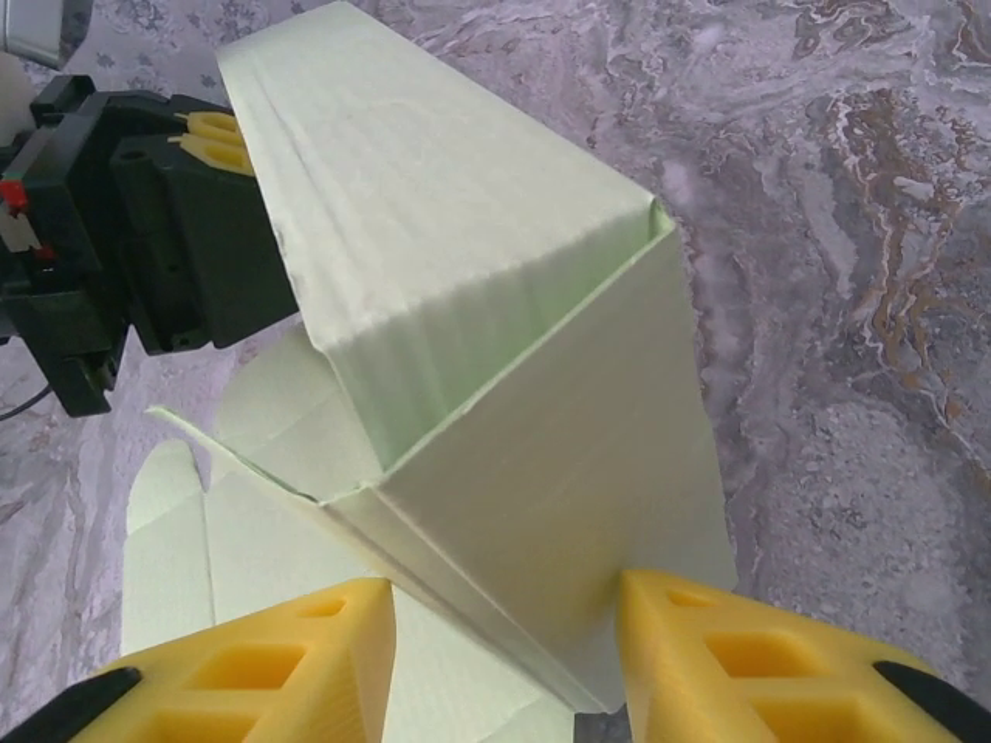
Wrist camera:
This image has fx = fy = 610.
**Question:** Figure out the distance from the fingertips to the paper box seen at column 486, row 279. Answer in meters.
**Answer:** approximately 0.054 meters

